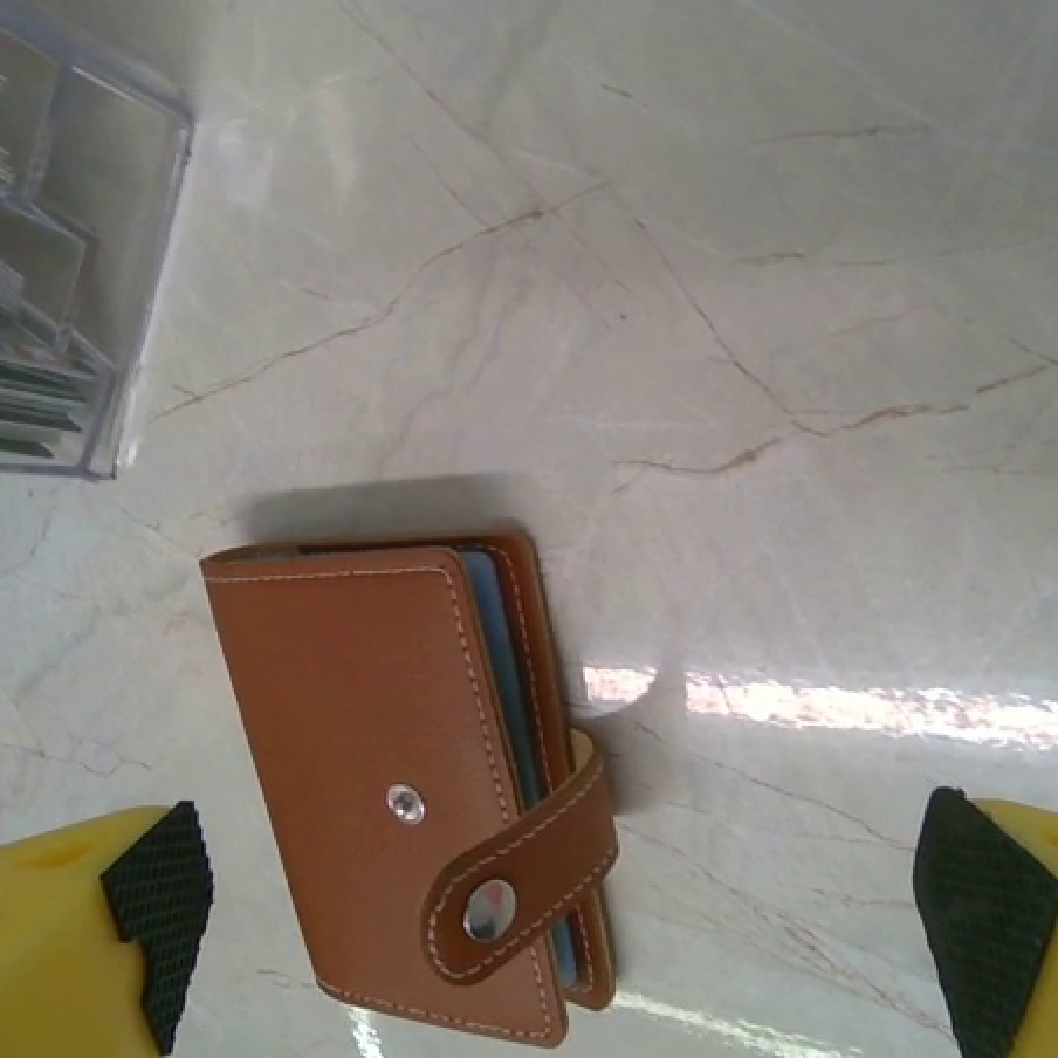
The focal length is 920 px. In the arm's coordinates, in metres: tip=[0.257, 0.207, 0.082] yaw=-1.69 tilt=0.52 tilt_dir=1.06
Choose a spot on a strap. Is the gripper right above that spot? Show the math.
Strap: pixel (555, 850)
Spot straight below the gripper: (762, 607)
Error right in the picture: about -0.028 m
Error up in the picture: about -0.042 m
Picture right, in the arm's axes = (cos(yaw), sin(yaw)) = (cos(-1.69), sin(-1.69)) = (-0.119, -0.993)
Picture up, in the arm's axes = (-sin(yaw), cos(yaw)) = (0.993, -0.119)
Move = error right * picture right + error up * picture up = -0.028 * (-0.119, -0.993) + (-0.042) * (0.993, -0.119) = (-0.038, 0.033) m
New position = tip + move = (0.257, 0.207) + (-0.038, 0.033) = (0.219, 0.240) m
Distance to move = sqrt((-0.038)^2 + 0.033^2) = 0.050 m
Lined up (within 0.02 m)? 0.050 >= 0.02, so no
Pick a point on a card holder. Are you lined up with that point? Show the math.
Card holder: pixel (436, 799)
Spot straight below the gripper: (762, 607)
Error right in the picture: about -0.058 m
Error up in the picture: about -0.045 m
Picture right, in the arm's axes = (cos(yaw), sin(yaw)) = (cos(-1.69), sin(-1.69)) = (-0.119, -0.993)
Picture up, in the arm's axes = (-sin(yaw), cos(yaw)) = (0.993, -0.119)
Move = error right * picture right + error up * picture up = -0.058 * (-0.119, -0.993) + (-0.045) * (0.993, -0.119) = (-0.038, 0.063) m
New position = tip + move = (0.257, 0.207) + (-0.038, 0.063) = (0.219, 0.270) m
Distance to move = sqrt((-0.038)^2 + 0.063^2) = 0.074 m
Lined up (within 0.02 m)? 0.074 >= 0.02, so no
